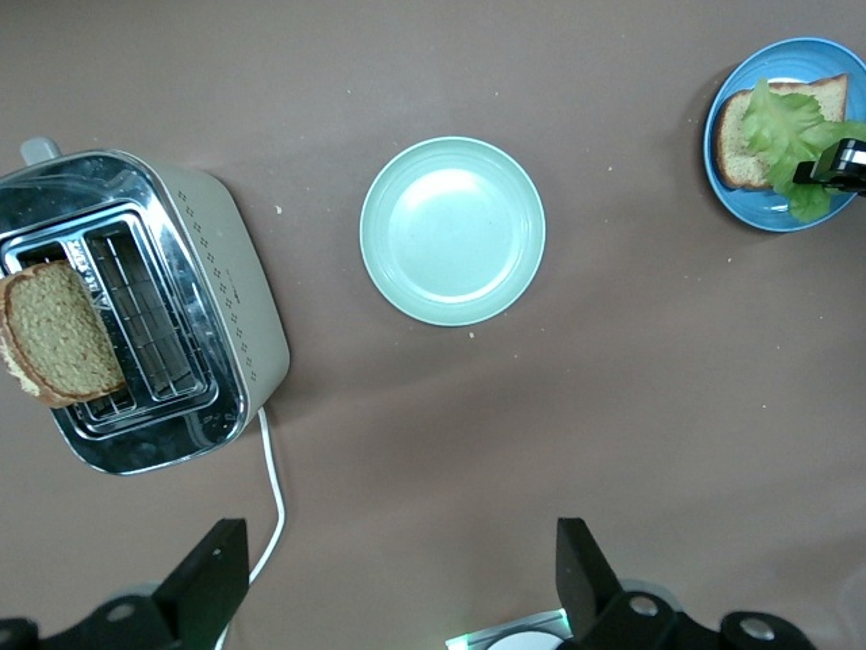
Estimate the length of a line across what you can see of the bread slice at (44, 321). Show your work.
Real size ~ 10.0 cm
Edge pixels: (23, 271), (77, 401)
Size in the image = sqrt((77 - 23)**2 + (401 - 271)**2) = 141 px
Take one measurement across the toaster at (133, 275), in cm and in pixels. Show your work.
Real size ~ 24.4 cm
Edge pixels: (88, 152), (199, 454)
Size in the image = sqrt((199 - 88)**2 + (454 - 152)**2) = 322 px
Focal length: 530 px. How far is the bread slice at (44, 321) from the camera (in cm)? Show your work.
Distance = focal length * real size / size in the image = 530 * 10.0 / 141 = 37.6 cm
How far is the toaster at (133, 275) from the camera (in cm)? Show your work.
Distance = focal length * real size / size in the image = 530 * 24.4 / 322 = 40.2 cm
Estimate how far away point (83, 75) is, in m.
0.532
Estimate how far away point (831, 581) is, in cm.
69.9
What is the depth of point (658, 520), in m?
0.668
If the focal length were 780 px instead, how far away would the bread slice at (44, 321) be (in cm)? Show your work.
Distance = focal length * real size / size in the image = 780 * 10.0 / 141 = 55.3 cm
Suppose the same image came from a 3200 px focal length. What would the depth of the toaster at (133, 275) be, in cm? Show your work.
Distance = focal length * real size / size in the image = 3200 * 24.4 / 322 = 242.5 cm
